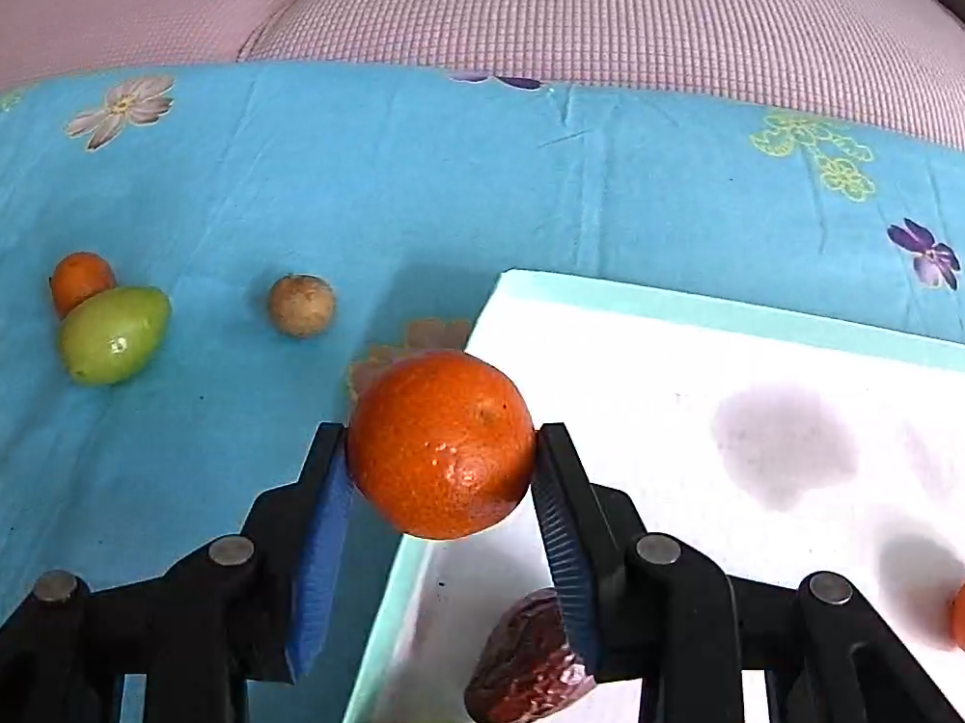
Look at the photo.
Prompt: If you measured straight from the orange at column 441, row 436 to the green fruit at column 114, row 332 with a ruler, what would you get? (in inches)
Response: 6.4 in

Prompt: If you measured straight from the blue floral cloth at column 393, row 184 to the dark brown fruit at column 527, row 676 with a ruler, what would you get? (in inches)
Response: 8.5 in

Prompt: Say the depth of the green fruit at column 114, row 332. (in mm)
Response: 206 mm

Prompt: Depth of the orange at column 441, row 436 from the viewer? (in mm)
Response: 105 mm

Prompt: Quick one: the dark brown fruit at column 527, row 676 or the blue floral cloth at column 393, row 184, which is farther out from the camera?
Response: the blue floral cloth

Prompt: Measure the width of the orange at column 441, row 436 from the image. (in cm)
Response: 3.6 cm

